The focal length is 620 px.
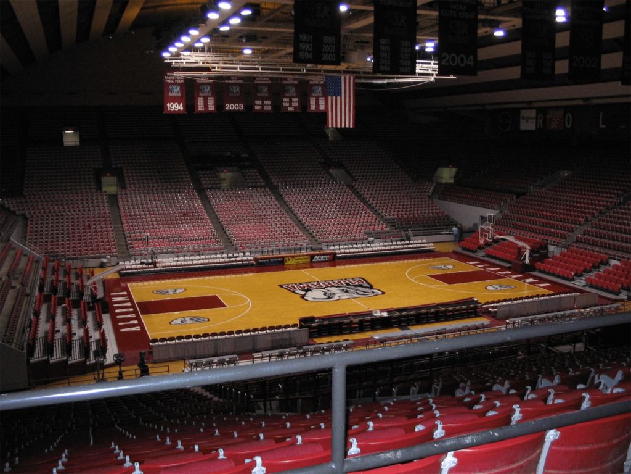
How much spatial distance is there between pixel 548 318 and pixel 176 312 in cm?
1319

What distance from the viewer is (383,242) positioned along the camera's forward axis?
35156 mm

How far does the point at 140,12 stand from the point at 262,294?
697 inches

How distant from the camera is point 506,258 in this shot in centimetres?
3086

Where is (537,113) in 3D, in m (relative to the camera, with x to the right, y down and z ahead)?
(14.37, -7.95, 39.78)

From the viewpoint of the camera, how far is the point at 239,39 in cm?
2583

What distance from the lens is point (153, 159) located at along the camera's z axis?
40.2 m

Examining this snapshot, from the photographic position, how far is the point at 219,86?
4056 cm

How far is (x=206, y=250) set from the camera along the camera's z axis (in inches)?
1270

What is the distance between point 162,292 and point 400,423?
2302 cm

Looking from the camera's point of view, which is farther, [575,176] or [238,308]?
[575,176]

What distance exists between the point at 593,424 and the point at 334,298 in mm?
21878

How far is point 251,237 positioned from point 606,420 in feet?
102

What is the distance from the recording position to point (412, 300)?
24469 millimetres

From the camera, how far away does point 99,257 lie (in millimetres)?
30438

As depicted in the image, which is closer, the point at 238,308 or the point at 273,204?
the point at 238,308

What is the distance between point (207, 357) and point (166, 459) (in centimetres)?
1485

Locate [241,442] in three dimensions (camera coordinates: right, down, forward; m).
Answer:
(-0.57, 1.56, 4.68)

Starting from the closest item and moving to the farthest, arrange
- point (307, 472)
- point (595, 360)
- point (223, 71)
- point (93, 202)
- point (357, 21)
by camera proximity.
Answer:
point (307, 472)
point (595, 360)
point (357, 21)
point (223, 71)
point (93, 202)

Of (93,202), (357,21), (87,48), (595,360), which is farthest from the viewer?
(87,48)

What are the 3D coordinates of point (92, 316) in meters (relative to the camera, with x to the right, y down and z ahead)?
(-8.09, 2.87, 22.33)

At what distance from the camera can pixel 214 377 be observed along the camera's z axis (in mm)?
2371

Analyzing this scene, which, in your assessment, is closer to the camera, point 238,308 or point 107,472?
point 107,472
